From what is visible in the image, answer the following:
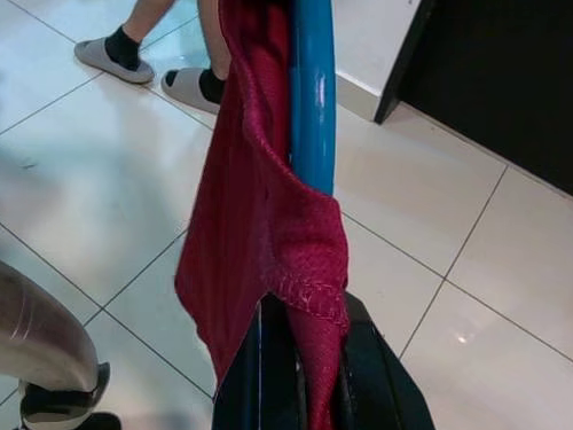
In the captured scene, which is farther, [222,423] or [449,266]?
[449,266]

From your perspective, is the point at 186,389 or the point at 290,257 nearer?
the point at 290,257

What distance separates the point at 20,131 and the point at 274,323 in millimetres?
1289

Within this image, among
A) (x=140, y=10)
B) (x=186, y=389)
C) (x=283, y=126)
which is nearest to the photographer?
(x=283, y=126)

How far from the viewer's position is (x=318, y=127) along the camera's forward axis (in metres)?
0.10

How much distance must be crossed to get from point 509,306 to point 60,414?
930mm

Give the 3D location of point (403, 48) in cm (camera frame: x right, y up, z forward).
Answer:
(29.1, 41.3, 118.5)

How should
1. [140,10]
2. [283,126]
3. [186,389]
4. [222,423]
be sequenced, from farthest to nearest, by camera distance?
[140,10], [186,389], [283,126], [222,423]

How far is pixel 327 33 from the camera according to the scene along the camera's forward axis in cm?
11.3

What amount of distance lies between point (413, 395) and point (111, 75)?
140.9cm

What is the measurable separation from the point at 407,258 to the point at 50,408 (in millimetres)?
815

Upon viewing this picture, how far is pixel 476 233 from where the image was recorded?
1155 mm

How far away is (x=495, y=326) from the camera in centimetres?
101.9

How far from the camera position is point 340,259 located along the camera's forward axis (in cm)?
7.8

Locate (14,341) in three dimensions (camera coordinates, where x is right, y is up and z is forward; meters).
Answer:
(-0.235, -0.109, 0.386)

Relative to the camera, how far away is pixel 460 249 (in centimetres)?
112.2

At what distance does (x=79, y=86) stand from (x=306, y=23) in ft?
4.35

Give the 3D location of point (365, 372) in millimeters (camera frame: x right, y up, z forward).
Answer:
(12, -24, 71)

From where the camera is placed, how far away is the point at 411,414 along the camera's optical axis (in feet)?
0.22

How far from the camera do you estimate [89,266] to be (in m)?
0.96

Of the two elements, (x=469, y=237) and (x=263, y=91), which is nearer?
(x=263, y=91)

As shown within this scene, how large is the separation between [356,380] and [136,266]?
38.32 inches

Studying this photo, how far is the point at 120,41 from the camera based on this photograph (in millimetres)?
1258
